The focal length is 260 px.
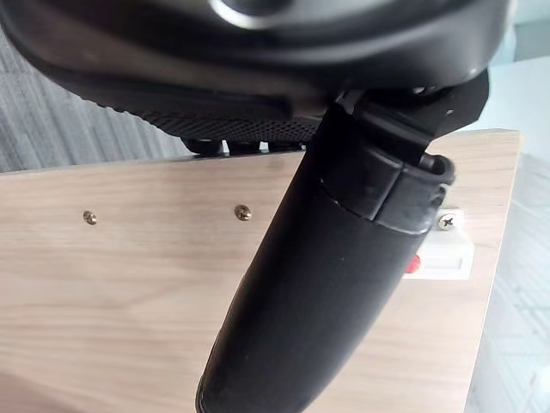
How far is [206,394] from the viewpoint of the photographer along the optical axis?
3.08 inches

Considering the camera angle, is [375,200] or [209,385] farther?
[209,385]

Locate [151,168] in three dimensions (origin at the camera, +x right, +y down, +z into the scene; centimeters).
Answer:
(-7.8, -3.0, 15.1)

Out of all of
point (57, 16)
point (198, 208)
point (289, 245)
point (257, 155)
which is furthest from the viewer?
point (198, 208)

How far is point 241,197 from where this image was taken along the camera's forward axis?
0.481 ft

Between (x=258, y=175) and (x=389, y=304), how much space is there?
0.113 meters

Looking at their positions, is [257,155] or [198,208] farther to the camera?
[198,208]

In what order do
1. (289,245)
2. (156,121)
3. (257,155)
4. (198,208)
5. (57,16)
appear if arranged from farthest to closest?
(198,208) → (257,155) → (156,121) → (289,245) → (57,16)

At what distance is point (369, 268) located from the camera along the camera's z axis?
0.179ft

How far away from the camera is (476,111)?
0.061 meters

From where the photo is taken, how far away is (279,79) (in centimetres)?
4.7

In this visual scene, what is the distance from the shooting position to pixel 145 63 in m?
0.043

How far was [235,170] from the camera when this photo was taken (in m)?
0.140

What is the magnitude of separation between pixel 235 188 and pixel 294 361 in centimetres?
10.2

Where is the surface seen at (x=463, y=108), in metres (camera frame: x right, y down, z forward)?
(0.040, -0.025, 0.058)

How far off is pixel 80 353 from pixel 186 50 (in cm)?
28.4

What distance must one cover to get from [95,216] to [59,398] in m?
0.237

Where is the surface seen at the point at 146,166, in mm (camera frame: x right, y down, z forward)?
(-81, -31, 151)

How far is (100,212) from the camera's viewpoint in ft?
0.555

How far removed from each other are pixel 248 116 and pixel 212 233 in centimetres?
11.3

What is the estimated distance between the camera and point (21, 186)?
174mm

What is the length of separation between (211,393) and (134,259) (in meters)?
0.136

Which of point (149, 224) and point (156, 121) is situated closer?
point (156, 121)
